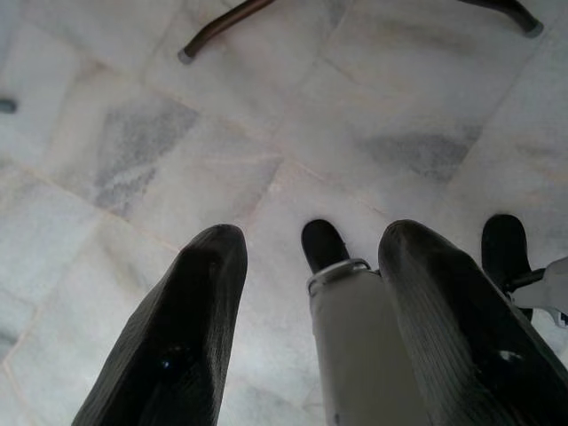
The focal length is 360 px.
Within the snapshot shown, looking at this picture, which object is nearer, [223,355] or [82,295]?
[223,355]

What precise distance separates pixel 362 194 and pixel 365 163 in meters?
0.056

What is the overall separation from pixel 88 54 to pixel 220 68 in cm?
26.9

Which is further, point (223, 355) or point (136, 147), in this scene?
point (136, 147)

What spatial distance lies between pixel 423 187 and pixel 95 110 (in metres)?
0.638

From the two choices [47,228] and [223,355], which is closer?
[223,355]

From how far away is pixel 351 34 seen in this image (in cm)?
65.5

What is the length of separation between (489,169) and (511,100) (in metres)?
0.130

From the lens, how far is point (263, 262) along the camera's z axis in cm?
66.3

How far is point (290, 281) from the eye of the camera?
0.659 meters

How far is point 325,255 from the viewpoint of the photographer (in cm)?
62.4

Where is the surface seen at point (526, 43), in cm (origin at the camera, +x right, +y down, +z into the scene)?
(42.6, -30.4, 63.7)

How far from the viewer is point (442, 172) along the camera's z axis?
2.110 feet

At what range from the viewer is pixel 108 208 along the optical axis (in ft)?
2.253

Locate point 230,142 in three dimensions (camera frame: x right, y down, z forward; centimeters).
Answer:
(-10.6, -13.4, 66.9)

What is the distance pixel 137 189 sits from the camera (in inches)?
26.87

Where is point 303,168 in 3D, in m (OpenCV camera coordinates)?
(0.030, -0.084, 0.658)

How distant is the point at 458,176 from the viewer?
2.105ft

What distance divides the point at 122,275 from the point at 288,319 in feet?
1.075

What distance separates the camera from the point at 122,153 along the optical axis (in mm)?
686

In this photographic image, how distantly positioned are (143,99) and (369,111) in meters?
0.427
